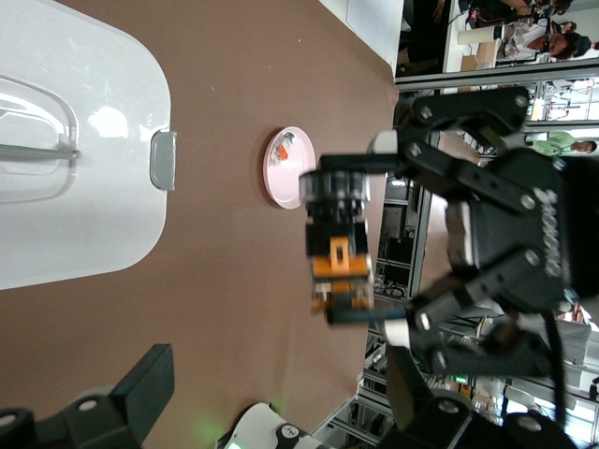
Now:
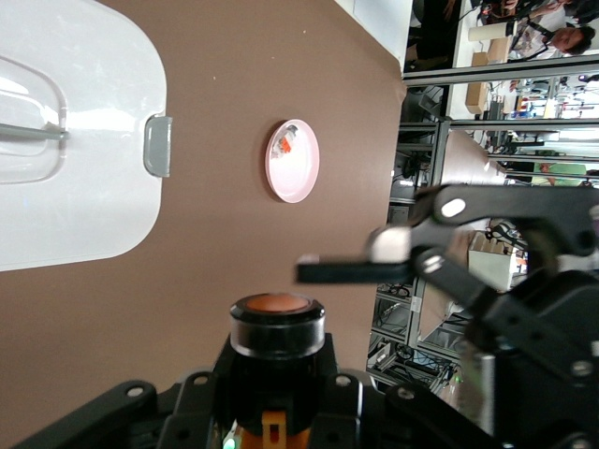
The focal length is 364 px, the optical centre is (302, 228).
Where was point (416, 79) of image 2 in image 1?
[408, 83]
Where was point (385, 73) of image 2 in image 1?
[377, 79]
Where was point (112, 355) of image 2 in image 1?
[117, 365]
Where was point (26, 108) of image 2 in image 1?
[39, 129]
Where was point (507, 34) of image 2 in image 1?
[495, 37]
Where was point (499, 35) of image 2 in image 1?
[487, 38]
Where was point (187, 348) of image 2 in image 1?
[190, 355]
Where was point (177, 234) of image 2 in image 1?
[178, 243]
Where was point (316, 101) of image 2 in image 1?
[312, 108]
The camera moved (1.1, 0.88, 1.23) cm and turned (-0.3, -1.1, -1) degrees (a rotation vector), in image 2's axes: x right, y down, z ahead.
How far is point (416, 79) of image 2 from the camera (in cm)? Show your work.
Match in image 1: (408, 83)
Lens distortion: small
Without the rotation = (408, 83) rotated by (0.3, 1.1, 1) degrees = (418, 82)
Disparity in y = 82 - 79 = 3 px, too small to triangulate
Depth: about 123.1 cm
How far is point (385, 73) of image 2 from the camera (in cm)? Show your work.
Match in image 1: (377, 79)
Lens distortion: small
Without the rotation = (377, 79) rotated by (0.3, 1.1, 1) degrees = (387, 78)
Disparity in y = 78 - 73 = 5 px, too small to triangulate
Depth: about 114.6 cm
